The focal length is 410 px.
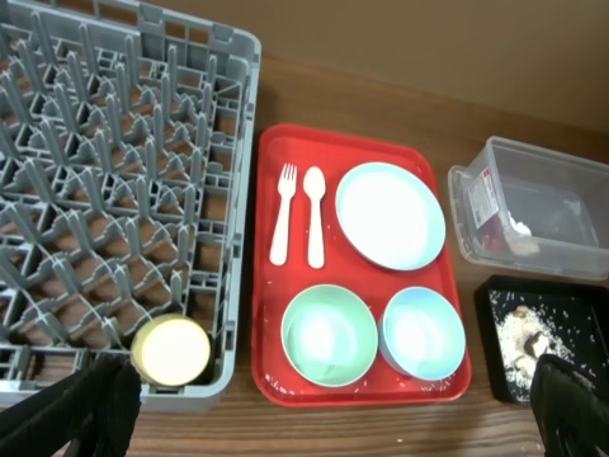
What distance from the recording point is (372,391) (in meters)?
0.502

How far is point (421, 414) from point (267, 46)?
61.7cm

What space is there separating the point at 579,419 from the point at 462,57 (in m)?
0.773

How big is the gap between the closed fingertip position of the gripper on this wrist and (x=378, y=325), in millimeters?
441

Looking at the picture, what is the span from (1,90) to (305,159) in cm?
38.9

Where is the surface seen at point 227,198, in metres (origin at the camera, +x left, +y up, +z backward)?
(0.102, 0.040, -0.565)

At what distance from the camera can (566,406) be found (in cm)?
7.7

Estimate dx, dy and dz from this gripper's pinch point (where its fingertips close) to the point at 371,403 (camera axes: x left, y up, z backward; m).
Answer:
(-0.073, -0.173, -0.386)

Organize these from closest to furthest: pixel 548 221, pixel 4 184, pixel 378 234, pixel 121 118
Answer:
pixel 4 184 → pixel 121 118 → pixel 378 234 → pixel 548 221

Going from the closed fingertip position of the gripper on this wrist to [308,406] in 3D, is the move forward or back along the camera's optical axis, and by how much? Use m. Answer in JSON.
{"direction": "forward", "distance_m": 0.384}

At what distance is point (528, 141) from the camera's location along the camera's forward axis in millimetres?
817

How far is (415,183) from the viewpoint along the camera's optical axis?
0.656m

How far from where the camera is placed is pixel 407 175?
65.7 cm

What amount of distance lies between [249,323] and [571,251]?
19.43 inches

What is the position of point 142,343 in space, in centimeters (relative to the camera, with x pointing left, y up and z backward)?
(14.0, -10.0, -36.9)

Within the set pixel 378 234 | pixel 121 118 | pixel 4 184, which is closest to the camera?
pixel 4 184

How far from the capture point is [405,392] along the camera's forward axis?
511 millimetres

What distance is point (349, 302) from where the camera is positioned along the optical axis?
0.515m

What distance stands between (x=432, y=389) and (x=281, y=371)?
20.1 cm

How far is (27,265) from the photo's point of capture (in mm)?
453

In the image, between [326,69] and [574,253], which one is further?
[326,69]

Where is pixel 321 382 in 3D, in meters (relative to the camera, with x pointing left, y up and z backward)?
(-0.021, -0.180, -0.478)

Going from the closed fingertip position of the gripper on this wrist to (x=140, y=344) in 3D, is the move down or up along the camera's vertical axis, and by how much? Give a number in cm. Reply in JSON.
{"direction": "down", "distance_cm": 6.7}

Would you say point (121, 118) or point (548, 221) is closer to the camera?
point (121, 118)

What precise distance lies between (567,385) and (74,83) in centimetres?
62.8

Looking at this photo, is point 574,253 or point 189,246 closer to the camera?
point 189,246

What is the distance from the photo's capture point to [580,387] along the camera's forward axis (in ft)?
0.238
